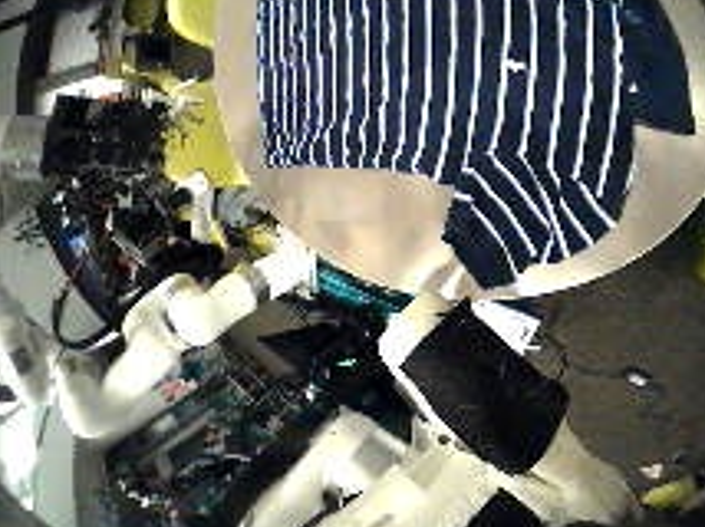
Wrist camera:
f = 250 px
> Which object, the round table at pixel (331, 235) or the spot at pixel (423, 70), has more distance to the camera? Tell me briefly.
I think the round table at pixel (331, 235).
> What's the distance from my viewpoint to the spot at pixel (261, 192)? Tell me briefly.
Roughly 51.4 centimeters from the viewpoint.
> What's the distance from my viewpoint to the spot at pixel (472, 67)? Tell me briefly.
It's roughly 19.9 centimeters from the lens.
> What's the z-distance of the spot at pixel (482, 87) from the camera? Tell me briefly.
20.3 centimeters or so.
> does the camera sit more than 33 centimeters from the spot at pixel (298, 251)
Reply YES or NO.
YES.
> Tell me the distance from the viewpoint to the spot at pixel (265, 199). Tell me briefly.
Around 51.6 centimeters.
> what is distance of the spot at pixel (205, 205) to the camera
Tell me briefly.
It's roughly 156.3 centimeters from the lens.
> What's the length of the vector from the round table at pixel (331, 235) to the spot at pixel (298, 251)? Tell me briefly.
I get 17.9 centimeters.
